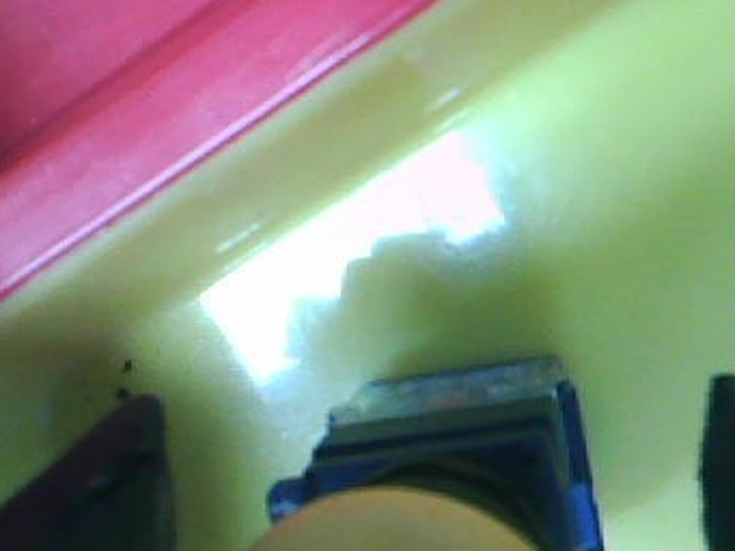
Point (731, 476) sits five inches from the camera.
Along the camera's viewing axis, point (145, 517) is five inches out.
The scene depth at point (192, 140) is five inches.
Along the camera's viewing axis, point (723, 76) is six inches out.
Measured from the camera, point (341, 168) is six inches away.
By my estimate, point (182, 366) is seven inches from the camera.
Relative to the camera, point (561, 274) sits at a depth of six inches.
The distance from point (182, 366) to point (731, 476) is three inches.
